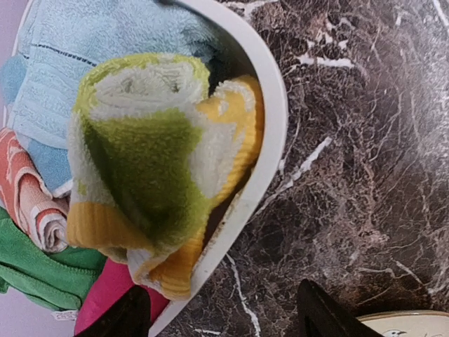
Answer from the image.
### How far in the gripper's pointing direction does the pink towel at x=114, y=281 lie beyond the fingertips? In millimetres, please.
56 mm

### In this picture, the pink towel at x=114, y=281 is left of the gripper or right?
left

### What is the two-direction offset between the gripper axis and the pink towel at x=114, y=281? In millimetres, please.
left: 88 mm and down: 66 mm

